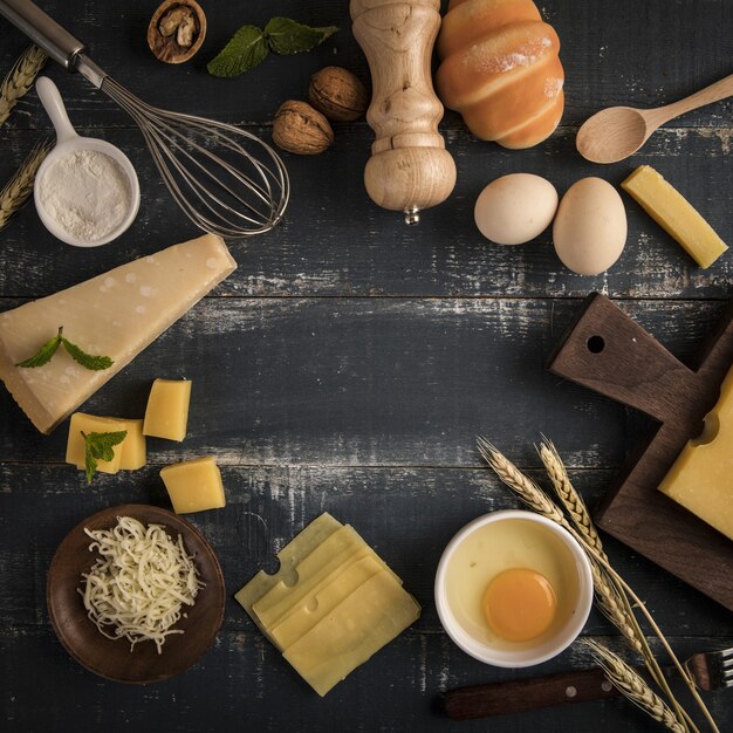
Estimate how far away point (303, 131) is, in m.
0.765
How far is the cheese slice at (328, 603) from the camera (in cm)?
79.1
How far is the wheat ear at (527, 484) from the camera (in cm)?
78.1
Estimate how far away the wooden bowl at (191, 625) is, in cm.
78.1
